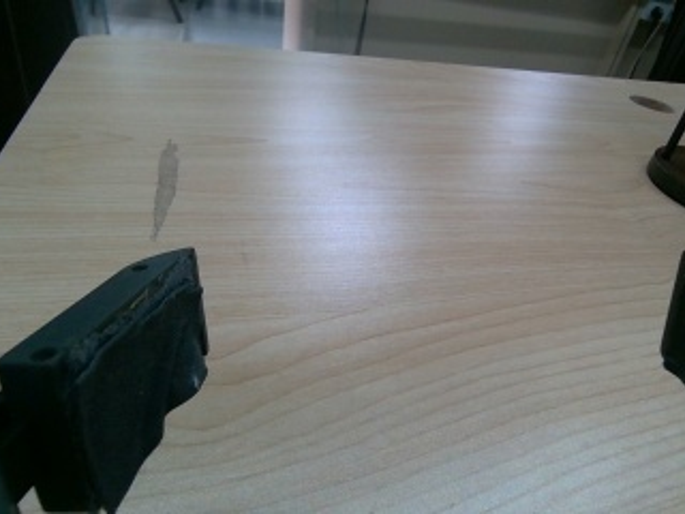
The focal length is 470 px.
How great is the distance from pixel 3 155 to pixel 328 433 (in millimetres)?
215

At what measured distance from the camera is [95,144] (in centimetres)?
25.8

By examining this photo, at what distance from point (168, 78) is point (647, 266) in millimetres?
334

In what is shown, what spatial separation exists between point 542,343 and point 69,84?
0.323m

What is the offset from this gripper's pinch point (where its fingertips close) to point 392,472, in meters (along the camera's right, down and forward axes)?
(-0.006, 0.059, 0.020)

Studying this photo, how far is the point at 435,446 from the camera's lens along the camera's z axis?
0.450ft

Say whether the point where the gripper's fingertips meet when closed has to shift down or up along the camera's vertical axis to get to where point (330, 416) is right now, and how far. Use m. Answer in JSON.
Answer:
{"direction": "down", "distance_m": 0.047}

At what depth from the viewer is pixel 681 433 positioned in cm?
14.7

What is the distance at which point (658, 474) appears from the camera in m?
0.135

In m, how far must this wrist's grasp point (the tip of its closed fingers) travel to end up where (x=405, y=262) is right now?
0.096

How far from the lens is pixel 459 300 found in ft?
0.622

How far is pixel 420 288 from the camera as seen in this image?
0.194m

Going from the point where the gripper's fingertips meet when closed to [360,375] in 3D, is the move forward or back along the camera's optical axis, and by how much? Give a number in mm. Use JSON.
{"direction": "forward", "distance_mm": 45}

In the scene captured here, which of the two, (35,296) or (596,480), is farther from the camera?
(35,296)

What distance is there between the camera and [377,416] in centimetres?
14.4

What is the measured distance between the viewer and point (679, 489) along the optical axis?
13.1 centimetres

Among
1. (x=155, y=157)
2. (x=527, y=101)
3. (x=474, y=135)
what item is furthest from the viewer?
(x=527, y=101)

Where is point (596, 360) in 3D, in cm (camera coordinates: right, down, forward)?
(9.8, 4.0, 17.0)

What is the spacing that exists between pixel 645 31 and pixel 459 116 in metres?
1.722

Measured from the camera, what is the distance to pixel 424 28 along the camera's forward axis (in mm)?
1515

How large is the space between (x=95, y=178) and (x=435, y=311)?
0.172m

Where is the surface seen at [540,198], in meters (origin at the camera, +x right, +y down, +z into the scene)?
(0.119, -0.035, 0.270)

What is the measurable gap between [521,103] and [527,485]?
363 mm

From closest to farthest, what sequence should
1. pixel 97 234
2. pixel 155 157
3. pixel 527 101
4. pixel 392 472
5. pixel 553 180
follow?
pixel 392 472 < pixel 97 234 < pixel 155 157 < pixel 553 180 < pixel 527 101

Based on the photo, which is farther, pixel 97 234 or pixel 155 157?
pixel 155 157

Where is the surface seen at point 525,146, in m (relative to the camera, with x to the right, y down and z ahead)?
(0.134, -0.081, 0.329)
